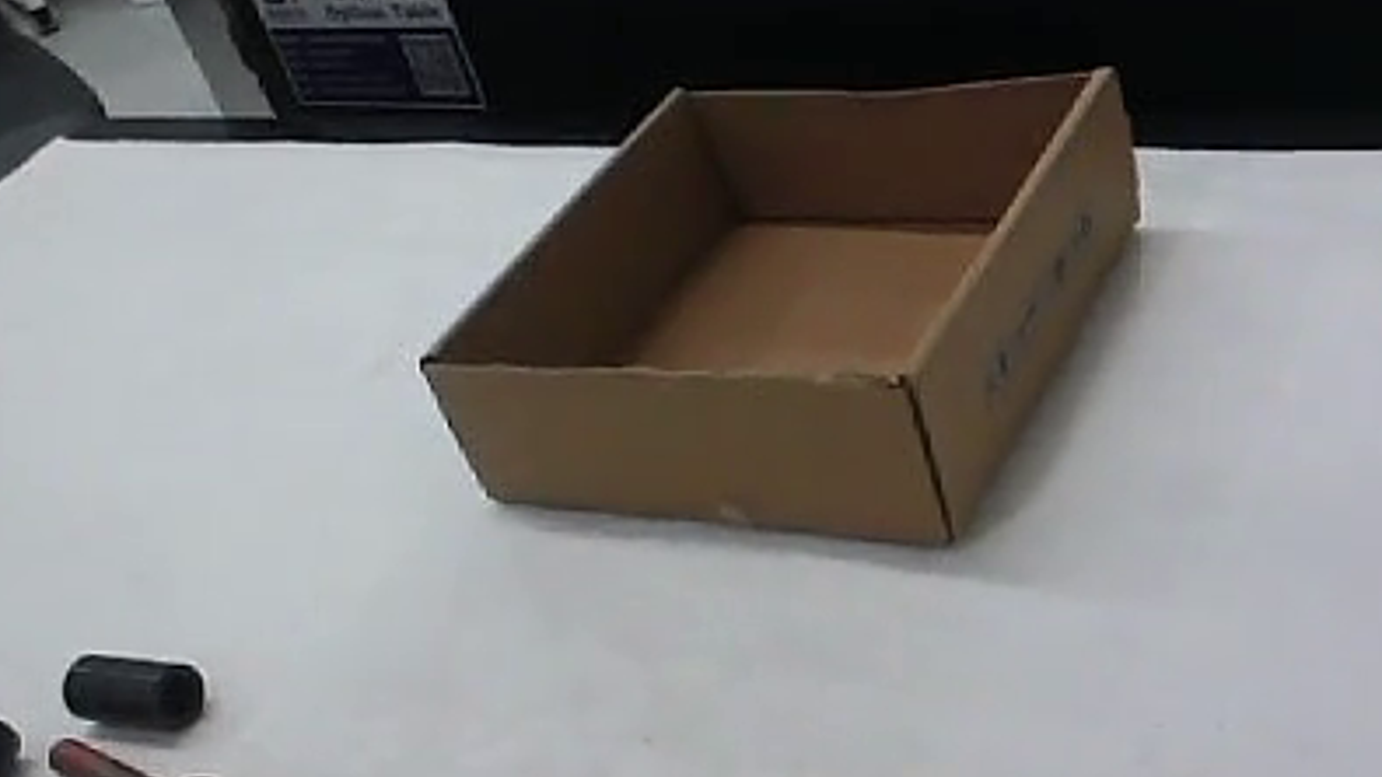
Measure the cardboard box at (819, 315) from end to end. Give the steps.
Physical span: about 17.7 cm
Edges: (451, 335), (1090, 302)
Apparent span = sqrt((1090 - 451)^2 + (335 - 302)^2) = 640 px
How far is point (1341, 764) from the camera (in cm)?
34.6
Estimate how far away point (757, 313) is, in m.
0.532
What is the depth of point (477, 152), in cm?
68.2
